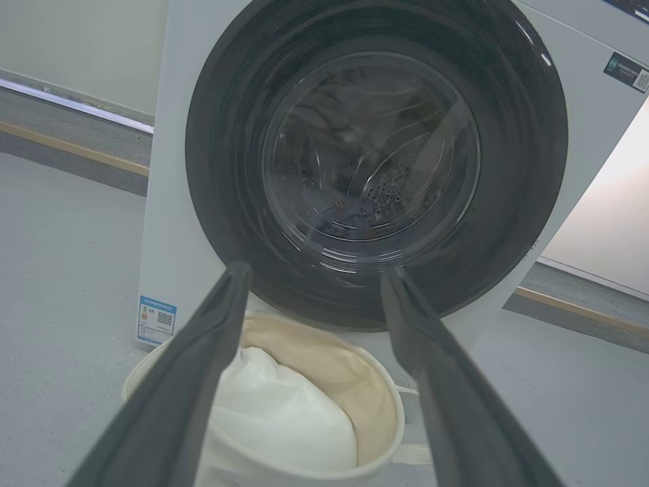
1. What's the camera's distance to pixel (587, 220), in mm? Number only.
1558
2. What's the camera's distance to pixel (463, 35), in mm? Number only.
358
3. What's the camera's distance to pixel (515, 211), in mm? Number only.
447
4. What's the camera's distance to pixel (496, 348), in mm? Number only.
1067
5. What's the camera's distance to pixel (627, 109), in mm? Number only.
403
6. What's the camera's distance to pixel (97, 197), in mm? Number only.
1136
